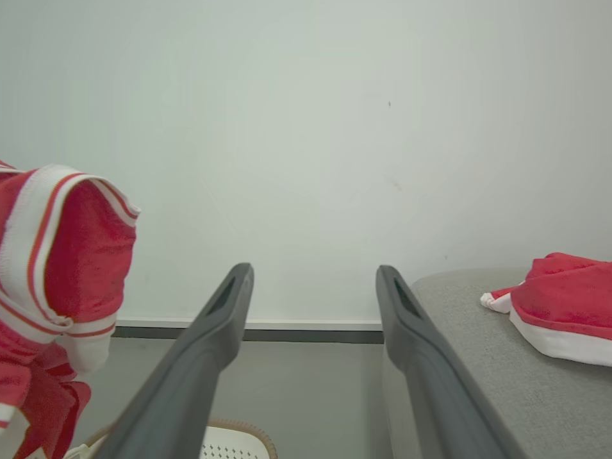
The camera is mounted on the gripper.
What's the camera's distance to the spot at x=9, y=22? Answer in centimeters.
Relative to the camera, the spot at x=9, y=22 sits at a depth of 65.6 cm.
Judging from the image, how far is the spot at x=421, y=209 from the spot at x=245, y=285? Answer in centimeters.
A string stretched from the spot at x=421, y=209 to the spot at x=245, y=285 would measure 65.9 cm.
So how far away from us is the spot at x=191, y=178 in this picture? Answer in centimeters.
From the lens, the spot at x=191, y=178 is about 73.0 cm away.
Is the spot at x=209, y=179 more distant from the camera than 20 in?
Yes
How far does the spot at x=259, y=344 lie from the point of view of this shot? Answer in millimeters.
Seen from the camera, the spot at x=259, y=344 lies at a depth of 851 mm.
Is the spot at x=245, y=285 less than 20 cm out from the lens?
Yes
